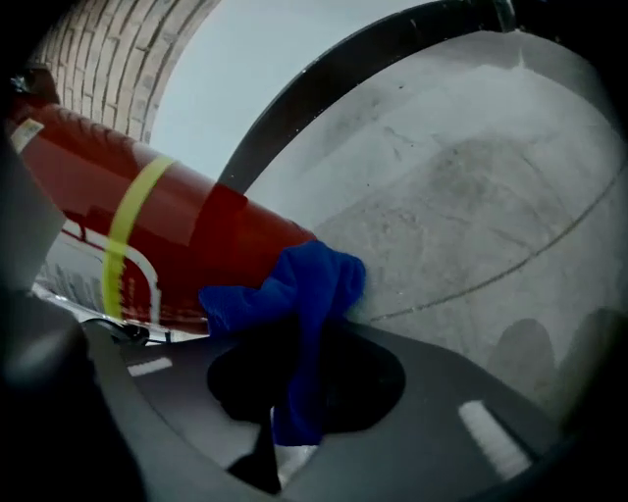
which nearer the cloth at <299, 289> vs pixel <235, 179> = cloth at <299, 289>
pixel <281, 130> or pixel <341, 303> in front = pixel <341, 303>
camera range to pixel <295, 280> (cm) = 10.5
front-most of pixel <294, 115>, pixel <298, 256> = pixel <298, 256>
pixel <300, 262> distance from lens (cm) = 10.6
the cloth at <299, 289> distance from pixel <341, 303> (cm) = 3.6
